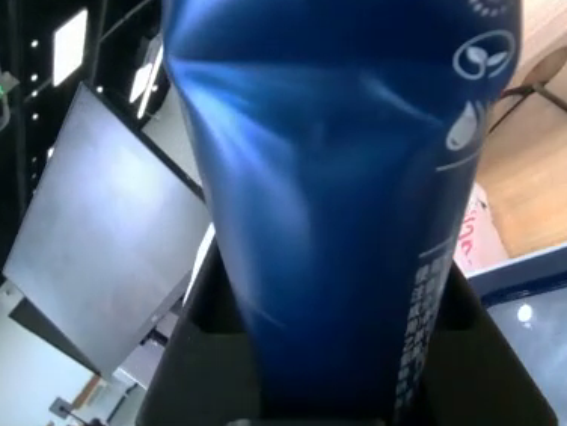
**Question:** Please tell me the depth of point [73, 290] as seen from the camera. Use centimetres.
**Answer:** 82.9 centimetres

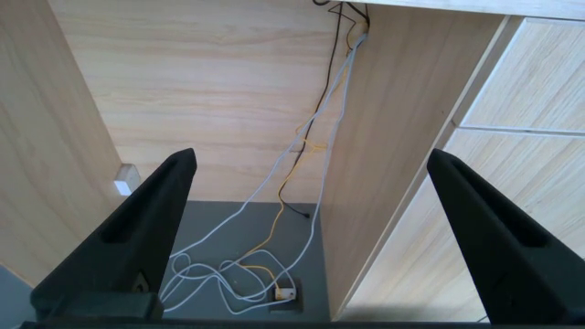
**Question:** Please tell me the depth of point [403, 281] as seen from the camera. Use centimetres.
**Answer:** 67.8 centimetres

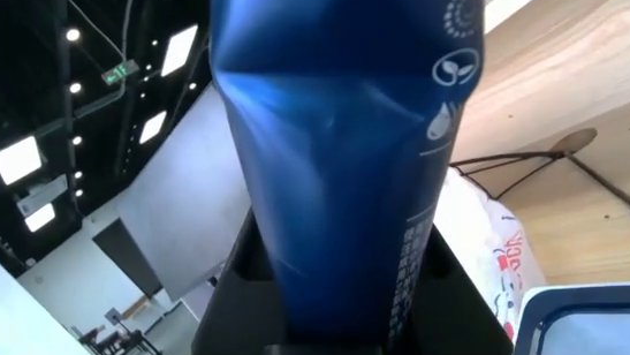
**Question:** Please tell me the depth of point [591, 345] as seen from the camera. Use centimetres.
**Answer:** 15.7 centimetres

